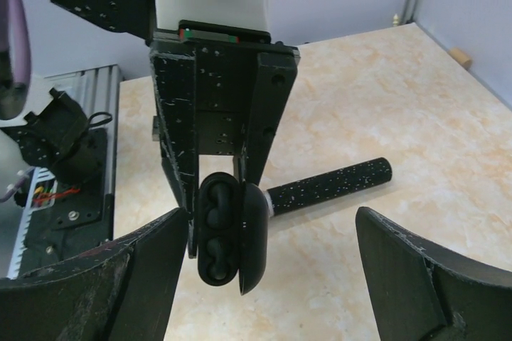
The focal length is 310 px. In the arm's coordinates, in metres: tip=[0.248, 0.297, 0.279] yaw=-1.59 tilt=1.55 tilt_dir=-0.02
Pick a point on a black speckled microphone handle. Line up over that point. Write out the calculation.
Black speckled microphone handle: at (339, 182)
Going straight down, the gripper lands at: (277, 333)
Offset right in the picture: about 0.088 m
Offset up in the picture: about 0.188 m
Picture right, in the arm's axes = (cos(yaw), sin(yaw)) = (cos(-1.59), sin(-1.59)) = (-0.019, -1.000)
Picture up, in the arm's axes = (-sin(yaw), cos(yaw)) = (1.000, -0.019)
Move = offset right * picture right + offset up * picture up = 0.088 * (-0.019, -1.000) + 0.188 * (1.000, -0.019) = (0.186, -0.092) m
Goal = tip + move = (0.248, 0.297) + (0.186, -0.092) = (0.434, 0.205) m
Length of the move = sqrt(0.186^2 + (-0.092)^2) = 0.208 m
Lined up before the move (within 0.02 m)? 0.208 >= 0.02, so no
